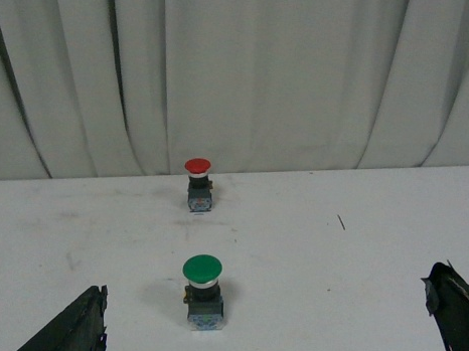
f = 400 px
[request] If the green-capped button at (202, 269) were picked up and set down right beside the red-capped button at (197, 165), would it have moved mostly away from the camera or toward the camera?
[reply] away from the camera
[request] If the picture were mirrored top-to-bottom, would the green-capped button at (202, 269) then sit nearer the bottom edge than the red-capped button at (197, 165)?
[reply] no
